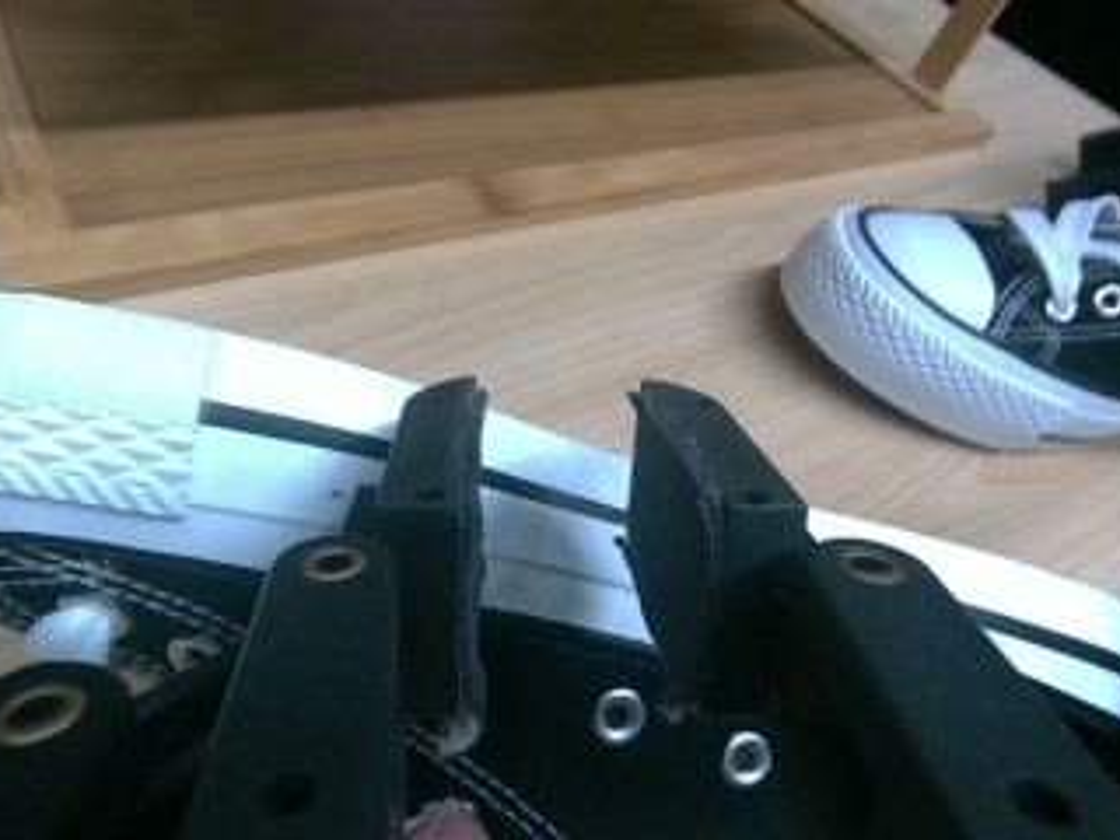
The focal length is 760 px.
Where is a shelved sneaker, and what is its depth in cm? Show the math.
Pixel: (1030, 323)
Opposite edges: (999, 445), (1014, 211)
Size in pixels = sqrt((1014 - 999)^2 + (445 - 211)^2) = 234 px
Physical size: about 7.7 cm
Depth = focal length * physical size / size in pixels = 760 * 7.7 / 234 = 25.0 cm
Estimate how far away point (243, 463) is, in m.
0.104
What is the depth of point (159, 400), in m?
0.101
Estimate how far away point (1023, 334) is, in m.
0.229
